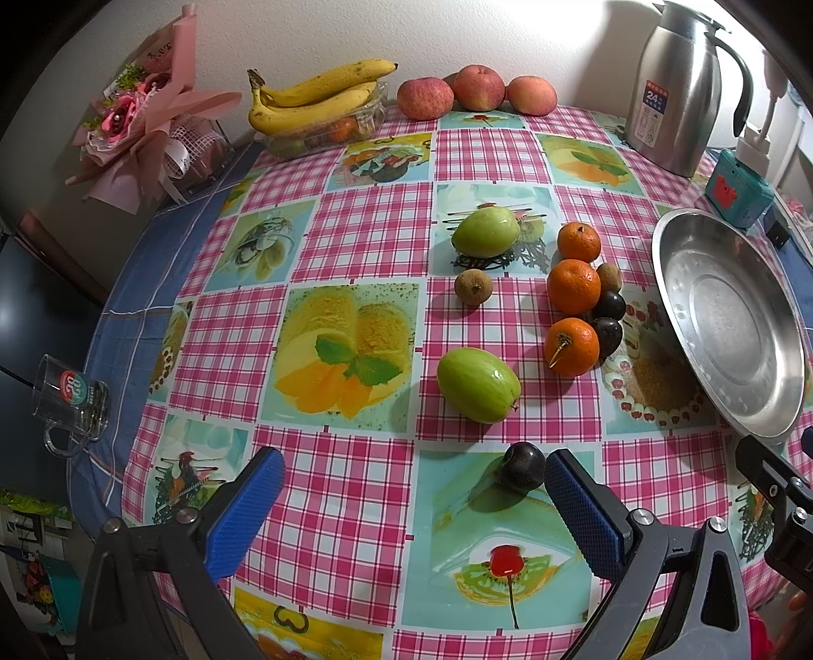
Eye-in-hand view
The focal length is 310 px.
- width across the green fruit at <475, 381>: 4.9 cm
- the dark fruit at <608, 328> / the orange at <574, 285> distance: 3.7 cm
